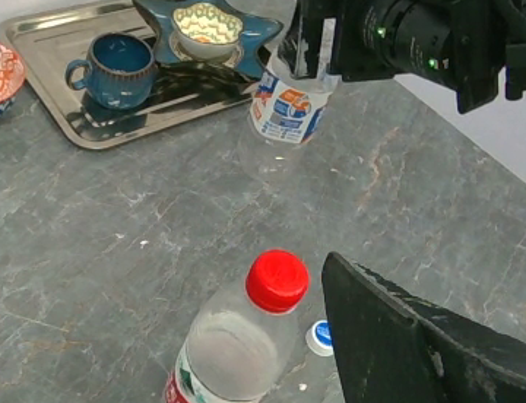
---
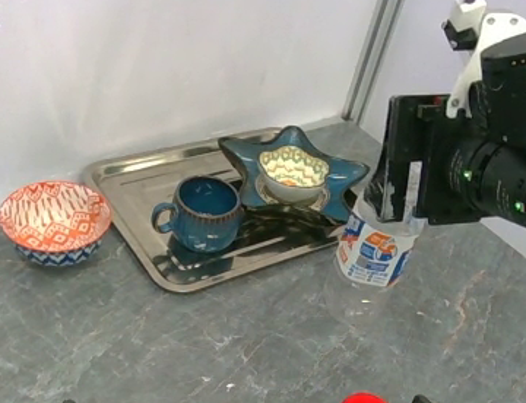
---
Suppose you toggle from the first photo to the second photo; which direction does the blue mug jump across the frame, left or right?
Right.
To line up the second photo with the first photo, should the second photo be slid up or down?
Up.
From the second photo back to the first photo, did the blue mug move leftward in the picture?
Yes.
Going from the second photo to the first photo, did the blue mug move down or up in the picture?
Up.
